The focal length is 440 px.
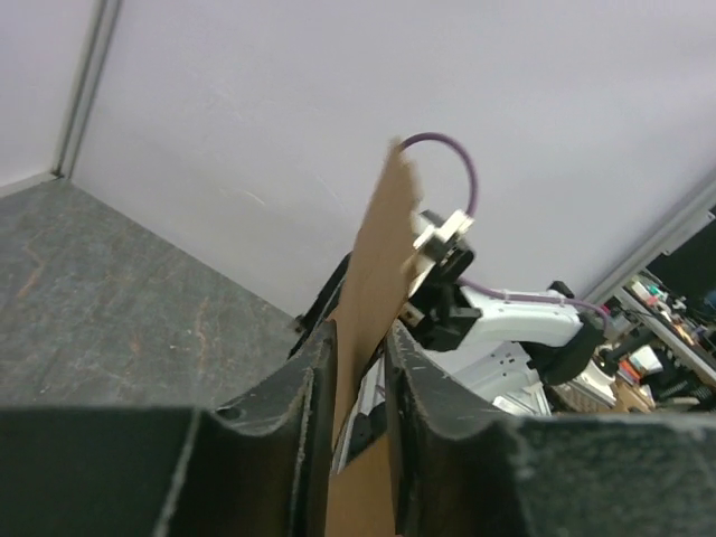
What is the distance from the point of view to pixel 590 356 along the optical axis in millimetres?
602

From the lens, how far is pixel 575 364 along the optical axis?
603mm

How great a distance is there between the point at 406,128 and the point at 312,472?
2.522 ft

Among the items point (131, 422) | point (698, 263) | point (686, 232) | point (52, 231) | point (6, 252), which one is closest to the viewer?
point (131, 422)

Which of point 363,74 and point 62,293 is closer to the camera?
point 62,293

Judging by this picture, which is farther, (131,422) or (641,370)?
(641,370)

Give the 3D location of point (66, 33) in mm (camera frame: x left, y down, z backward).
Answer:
(485, -385, -707)

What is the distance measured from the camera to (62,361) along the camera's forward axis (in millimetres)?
582

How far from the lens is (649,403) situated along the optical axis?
3.005 meters

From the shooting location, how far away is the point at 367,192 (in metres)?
0.841

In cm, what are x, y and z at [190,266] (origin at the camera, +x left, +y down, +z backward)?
(34.5, -0.5, -86.6)

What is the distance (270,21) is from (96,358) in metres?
0.595

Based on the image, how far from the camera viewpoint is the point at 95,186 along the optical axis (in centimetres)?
89.5

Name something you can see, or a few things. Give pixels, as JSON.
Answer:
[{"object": "paper box", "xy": [375, 257]}]

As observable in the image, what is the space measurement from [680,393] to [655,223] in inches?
132.22

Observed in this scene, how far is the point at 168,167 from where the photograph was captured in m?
0.860

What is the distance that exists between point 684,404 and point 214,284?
3671 mm

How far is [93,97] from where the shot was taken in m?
0.815
